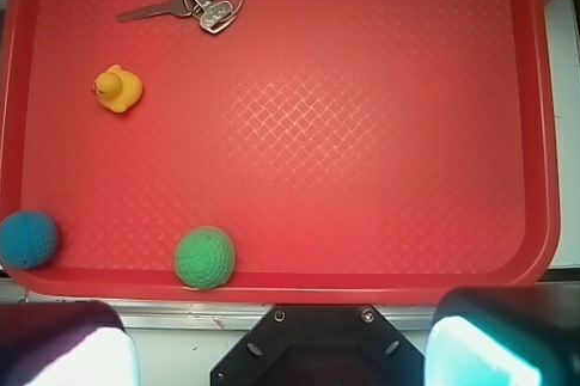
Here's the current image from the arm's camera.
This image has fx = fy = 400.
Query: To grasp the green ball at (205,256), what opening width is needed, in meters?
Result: 0.038 meters
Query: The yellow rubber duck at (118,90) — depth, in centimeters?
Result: 28.4 centimeters, roughly.
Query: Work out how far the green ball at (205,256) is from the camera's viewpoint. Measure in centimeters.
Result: The depth is 25.0 centimeters.
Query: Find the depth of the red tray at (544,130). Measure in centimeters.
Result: Roughly 27.3 centimeters from the viewpoint.
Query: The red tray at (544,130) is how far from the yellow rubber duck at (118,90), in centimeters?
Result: My estimate is 30.9 centimeters.
